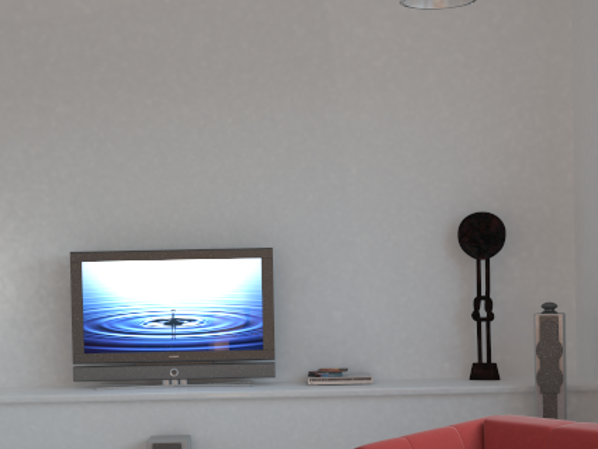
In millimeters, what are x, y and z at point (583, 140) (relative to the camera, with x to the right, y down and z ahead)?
(1887, -556, 8374)

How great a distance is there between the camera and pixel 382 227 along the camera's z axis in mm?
8614

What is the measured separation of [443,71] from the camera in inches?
341

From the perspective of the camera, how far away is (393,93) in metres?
8.65

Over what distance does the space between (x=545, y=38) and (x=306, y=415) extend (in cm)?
307

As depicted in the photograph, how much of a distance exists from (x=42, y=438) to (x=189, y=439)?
0.99 m

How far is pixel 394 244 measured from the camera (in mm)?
8607

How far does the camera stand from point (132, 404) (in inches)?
313

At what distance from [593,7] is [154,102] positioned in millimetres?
2964

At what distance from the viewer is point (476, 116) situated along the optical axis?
8650 millimetres

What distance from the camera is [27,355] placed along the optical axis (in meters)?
8.54

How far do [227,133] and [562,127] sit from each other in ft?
7.54

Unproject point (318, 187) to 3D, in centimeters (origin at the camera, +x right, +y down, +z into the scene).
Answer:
(13, -25, 861)

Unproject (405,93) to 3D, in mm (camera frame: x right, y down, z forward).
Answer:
(732, -892, 8650)

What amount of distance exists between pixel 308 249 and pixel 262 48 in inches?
55.6

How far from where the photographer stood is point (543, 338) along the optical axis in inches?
302

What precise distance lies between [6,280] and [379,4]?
10.4 ft

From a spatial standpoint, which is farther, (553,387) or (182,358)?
(182,358)

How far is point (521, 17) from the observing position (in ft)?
28.5

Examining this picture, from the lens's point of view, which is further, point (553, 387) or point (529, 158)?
point (529, 158)

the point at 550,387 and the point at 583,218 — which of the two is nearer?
the point at 550,387
